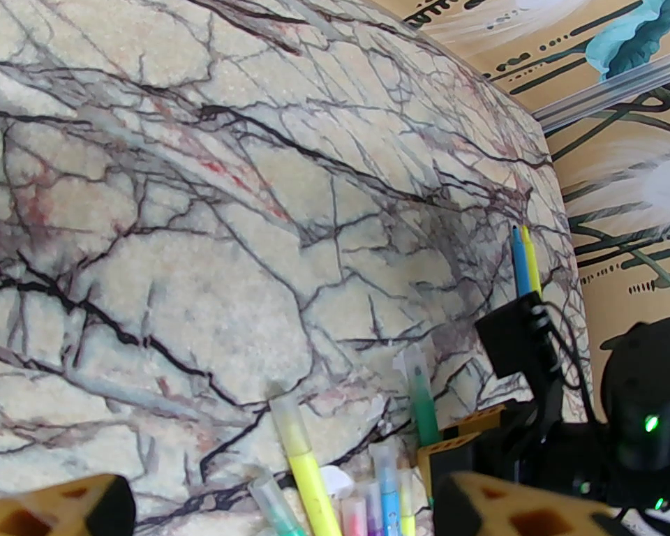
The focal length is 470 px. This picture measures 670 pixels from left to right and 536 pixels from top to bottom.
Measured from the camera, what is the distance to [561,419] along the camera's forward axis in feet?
0.917

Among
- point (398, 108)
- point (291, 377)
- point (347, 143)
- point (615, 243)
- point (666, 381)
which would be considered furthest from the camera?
point (615, 243)

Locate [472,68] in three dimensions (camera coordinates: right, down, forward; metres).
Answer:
(0.205, -0.287, 0.610)

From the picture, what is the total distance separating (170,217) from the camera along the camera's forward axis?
0.782 ft

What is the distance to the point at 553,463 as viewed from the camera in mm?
244

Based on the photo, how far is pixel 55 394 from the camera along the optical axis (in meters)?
0.176

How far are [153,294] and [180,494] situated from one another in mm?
104

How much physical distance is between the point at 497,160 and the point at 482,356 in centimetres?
26.6

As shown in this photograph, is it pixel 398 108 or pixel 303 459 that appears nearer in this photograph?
pixel 303 459

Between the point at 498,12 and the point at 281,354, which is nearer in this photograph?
the point at 281,354

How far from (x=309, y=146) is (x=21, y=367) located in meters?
0.238

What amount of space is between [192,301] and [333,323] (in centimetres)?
10.0

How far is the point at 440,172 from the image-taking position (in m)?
0.445

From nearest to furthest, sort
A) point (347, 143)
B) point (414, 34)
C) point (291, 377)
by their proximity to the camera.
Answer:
point (291, 377) → point (347, 143) → point (414, 34)

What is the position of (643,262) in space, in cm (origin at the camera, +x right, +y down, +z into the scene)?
(54.6, -1.1, 67.4)

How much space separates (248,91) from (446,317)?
0.795 feet

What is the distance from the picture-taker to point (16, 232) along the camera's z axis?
17.8 centimetres

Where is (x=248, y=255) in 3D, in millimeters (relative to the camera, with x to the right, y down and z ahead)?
(-50, -7, 269)

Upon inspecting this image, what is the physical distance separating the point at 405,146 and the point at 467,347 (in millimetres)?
191

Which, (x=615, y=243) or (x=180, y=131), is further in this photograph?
(x=615, y=243)

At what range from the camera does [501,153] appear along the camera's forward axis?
57.8cm

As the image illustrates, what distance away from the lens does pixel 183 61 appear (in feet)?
0.876

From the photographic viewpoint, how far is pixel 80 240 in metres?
0.201
